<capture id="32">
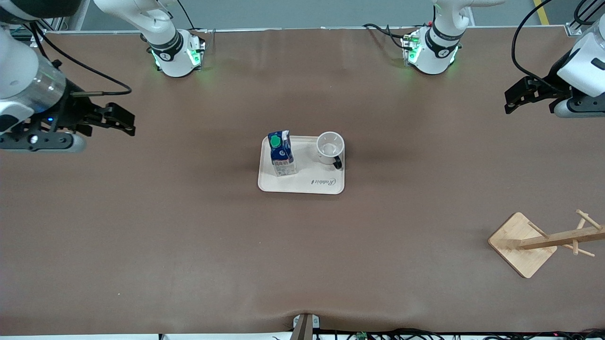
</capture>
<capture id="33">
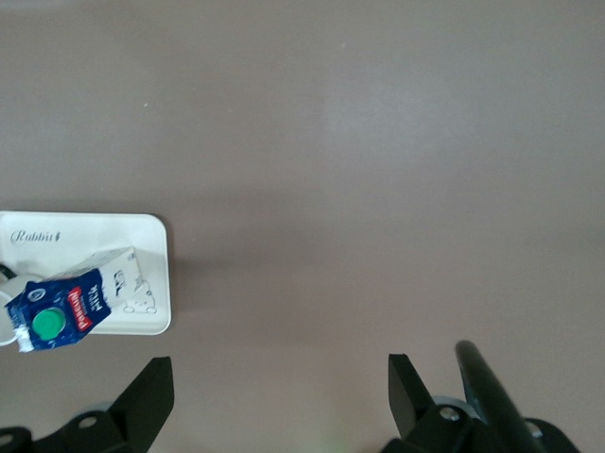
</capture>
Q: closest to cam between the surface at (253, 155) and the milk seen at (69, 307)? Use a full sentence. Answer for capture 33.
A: Of the surface at (253, 155) and the milk seen at (69, 307), the camera is closer to the milk seen at (69, 307).
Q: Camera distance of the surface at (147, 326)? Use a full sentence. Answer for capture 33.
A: Along the camera's viewing axis, the surface at (147, 326) is 26.0 inches out.
